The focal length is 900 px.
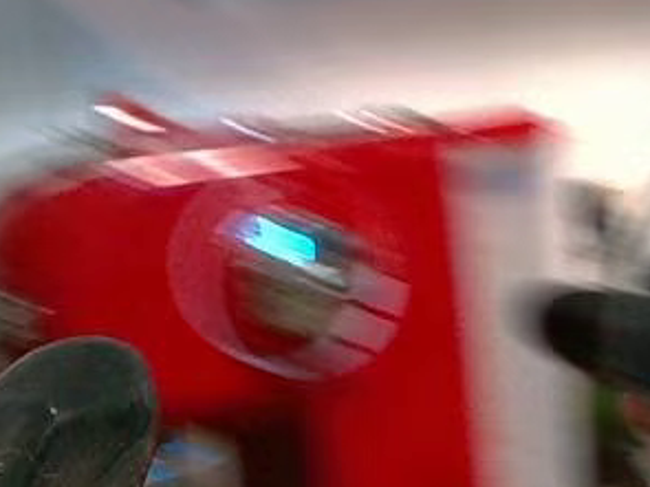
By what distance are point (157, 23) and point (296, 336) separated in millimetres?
272

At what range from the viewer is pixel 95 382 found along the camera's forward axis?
3.28 inches

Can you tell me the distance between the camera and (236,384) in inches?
12.78

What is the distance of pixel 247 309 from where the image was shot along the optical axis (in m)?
0.325

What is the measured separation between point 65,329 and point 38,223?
39mm

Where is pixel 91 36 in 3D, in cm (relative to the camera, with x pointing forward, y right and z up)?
(51.9, -13.3, 11.7)

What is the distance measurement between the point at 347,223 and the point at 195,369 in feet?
0.256

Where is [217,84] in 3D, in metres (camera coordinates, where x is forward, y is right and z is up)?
(0.543, -0.064, 0.094)

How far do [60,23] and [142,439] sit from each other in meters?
0.464

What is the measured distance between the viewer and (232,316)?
0.324 meters

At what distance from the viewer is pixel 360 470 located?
0.345 m

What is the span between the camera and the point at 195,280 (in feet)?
1.053

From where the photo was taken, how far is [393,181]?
34.7 cm

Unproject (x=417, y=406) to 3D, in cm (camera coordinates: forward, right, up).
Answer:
(35.2, 3.7, -6.5)

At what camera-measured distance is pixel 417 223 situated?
35.1 cm

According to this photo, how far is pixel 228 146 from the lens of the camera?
33.3cm
